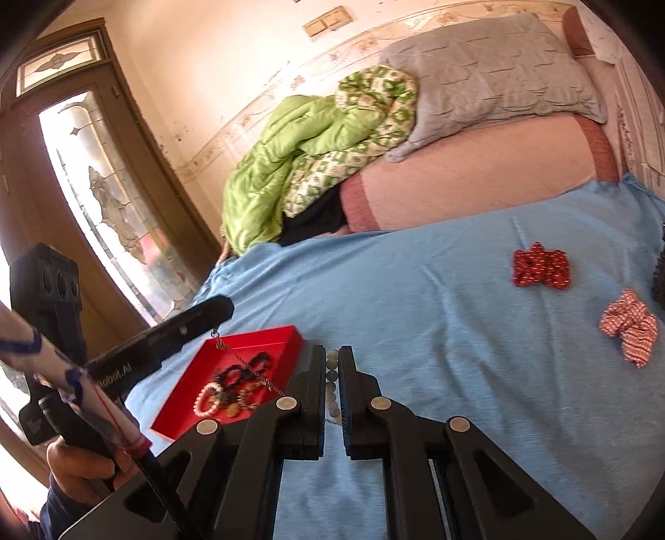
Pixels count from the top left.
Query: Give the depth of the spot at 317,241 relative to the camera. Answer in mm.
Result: 692
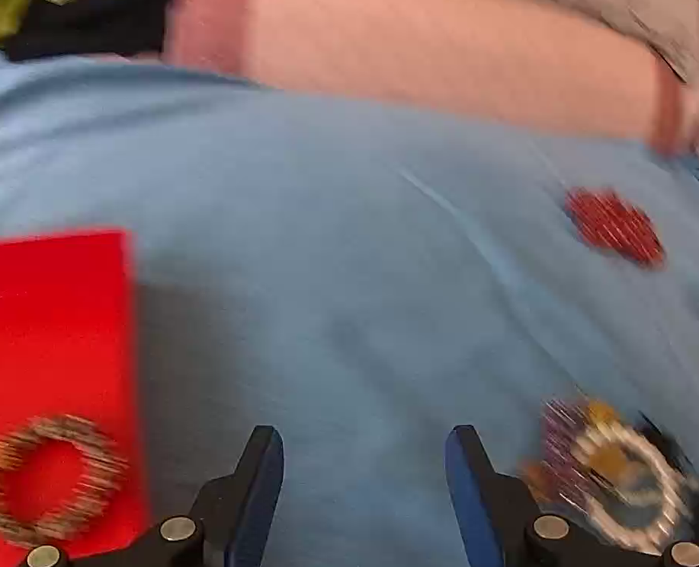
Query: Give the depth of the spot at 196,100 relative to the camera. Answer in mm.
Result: 438
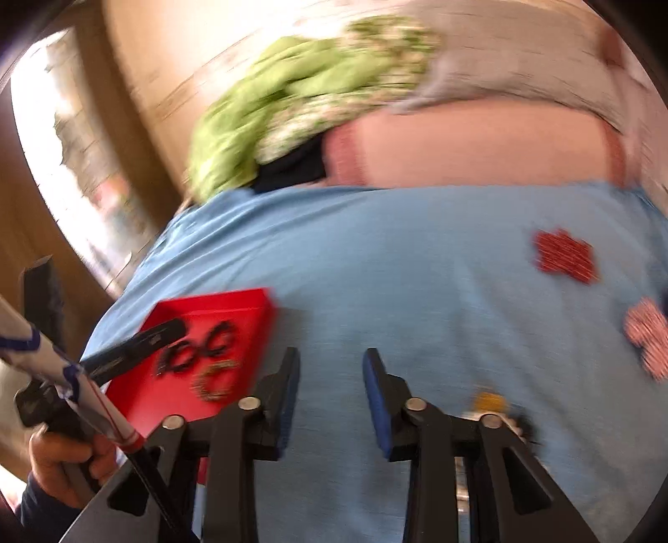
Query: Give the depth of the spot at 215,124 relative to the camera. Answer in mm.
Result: 601
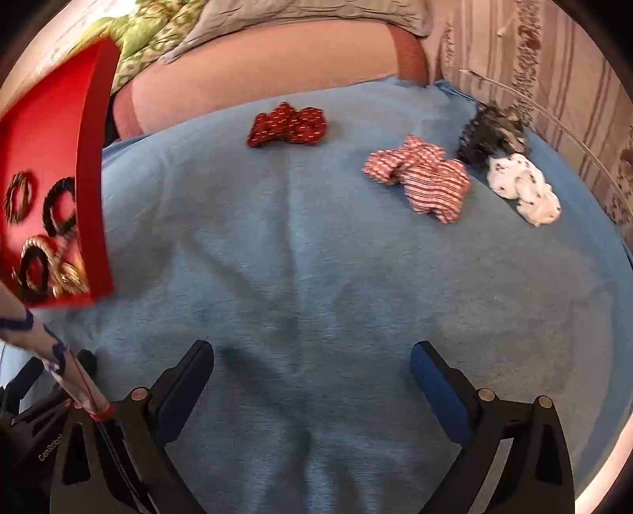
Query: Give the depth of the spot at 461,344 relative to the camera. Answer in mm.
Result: 110
